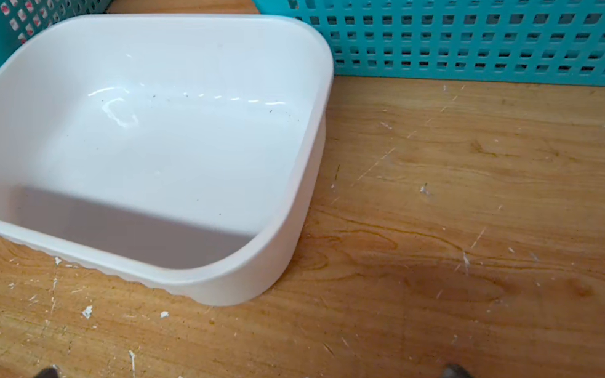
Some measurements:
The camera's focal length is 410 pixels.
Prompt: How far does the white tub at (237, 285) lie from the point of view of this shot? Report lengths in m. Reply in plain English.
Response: That's 0.194 meters.

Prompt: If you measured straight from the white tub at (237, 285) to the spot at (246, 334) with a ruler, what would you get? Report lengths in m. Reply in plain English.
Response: roughly 0.042 meters

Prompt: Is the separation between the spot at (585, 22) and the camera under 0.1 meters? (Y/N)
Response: N

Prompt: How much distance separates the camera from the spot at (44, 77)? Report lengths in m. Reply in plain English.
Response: It's 0.299 meters away.

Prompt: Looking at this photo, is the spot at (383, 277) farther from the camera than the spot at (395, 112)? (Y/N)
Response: N

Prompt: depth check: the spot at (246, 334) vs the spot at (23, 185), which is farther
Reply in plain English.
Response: The spot at (23, 185) lies farther out.

